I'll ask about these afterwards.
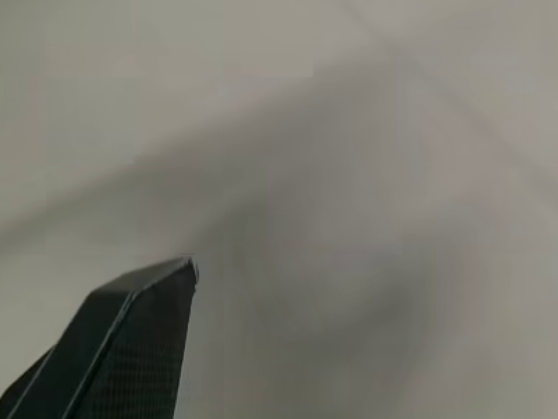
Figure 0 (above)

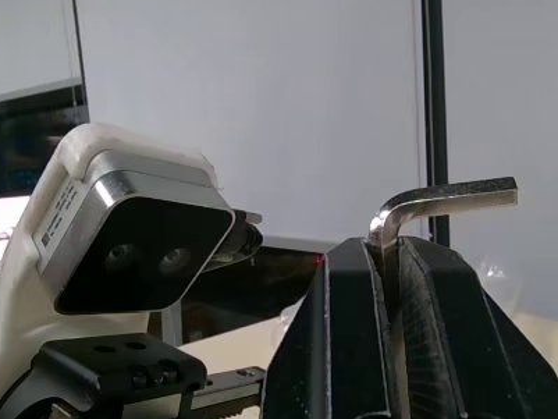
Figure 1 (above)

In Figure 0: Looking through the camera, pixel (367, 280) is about 166 mm away.
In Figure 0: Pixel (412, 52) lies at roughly 239 mm from the camera.
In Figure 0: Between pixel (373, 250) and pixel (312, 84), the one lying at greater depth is pixel (312, 84).
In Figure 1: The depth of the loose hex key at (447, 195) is 93 mm.
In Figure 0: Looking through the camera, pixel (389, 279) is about 167 mm away.
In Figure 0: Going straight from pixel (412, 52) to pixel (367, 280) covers 120 mm.
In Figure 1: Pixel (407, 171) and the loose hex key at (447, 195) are 868 mm apart.
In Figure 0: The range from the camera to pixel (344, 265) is 168 mm.
